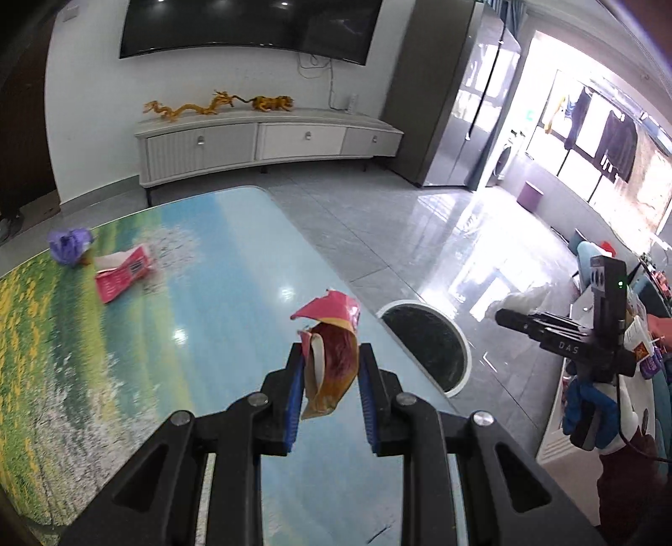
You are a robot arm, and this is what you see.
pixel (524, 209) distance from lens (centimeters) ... 274
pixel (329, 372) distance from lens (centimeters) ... 11
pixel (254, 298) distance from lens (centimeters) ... 25
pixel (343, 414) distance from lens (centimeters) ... 19
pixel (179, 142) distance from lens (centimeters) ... 92
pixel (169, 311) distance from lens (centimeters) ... 22
